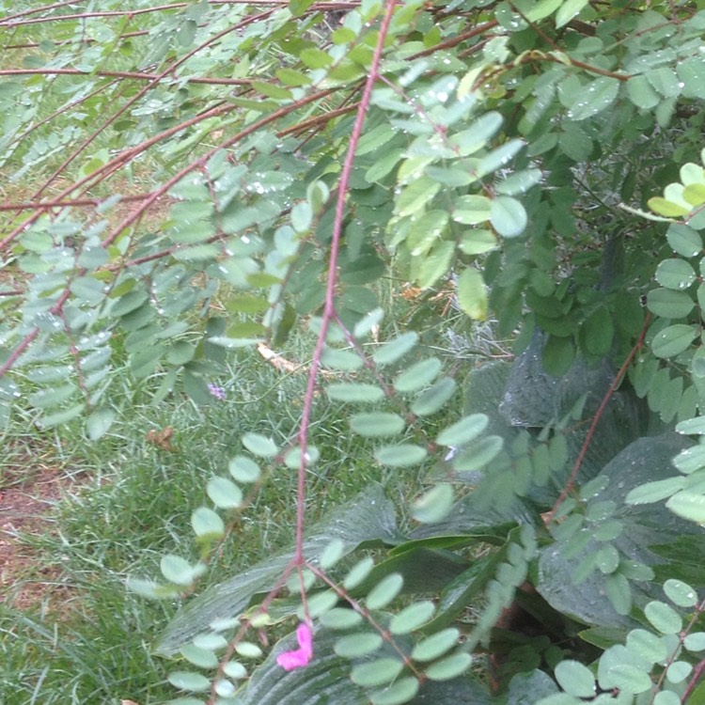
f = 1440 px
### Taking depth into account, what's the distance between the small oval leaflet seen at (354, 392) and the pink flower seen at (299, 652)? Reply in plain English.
Best guess: 74mm.

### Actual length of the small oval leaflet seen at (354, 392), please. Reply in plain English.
I'd put the small oval leaflet seen at (354, 392) at 17mm.

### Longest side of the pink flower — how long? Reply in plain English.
Approximately 13mm.

